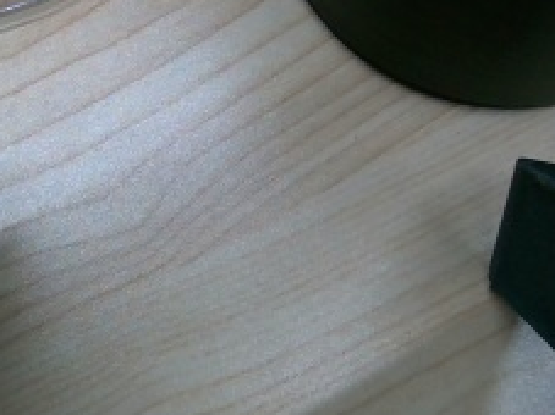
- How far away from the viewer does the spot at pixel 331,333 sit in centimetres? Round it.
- 13 centimetres
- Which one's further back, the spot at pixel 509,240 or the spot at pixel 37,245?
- The spot at pixel 37,245
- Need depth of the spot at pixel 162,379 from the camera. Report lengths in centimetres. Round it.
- 12 centimetres
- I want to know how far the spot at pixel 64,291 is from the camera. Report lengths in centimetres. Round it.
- 12 centimetres
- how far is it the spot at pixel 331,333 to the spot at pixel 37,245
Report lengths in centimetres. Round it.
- 8 centimetres
